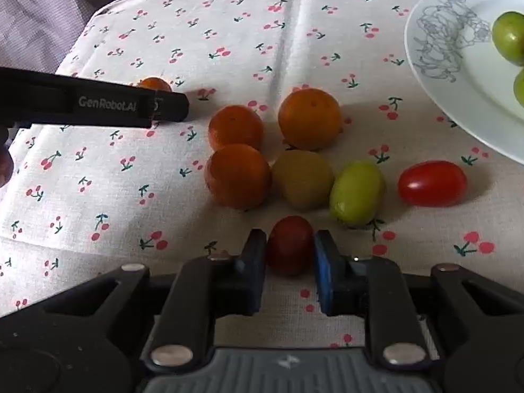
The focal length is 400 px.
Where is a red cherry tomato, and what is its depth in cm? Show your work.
Location: (429, 183)
Opposite edges: (432, 160), (432, 206)
Size in the image = 206 - 160 = 46 px
Physical size ≈ 2.0 cm
Distance from the camera = focal length · physical size / size in the image = 400 · 2.0 / 46 = 17.4 cm
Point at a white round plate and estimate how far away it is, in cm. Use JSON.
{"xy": [456, 63], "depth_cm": 21.3}
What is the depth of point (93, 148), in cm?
25.2
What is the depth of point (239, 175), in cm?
17.8
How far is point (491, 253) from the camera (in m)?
0.147
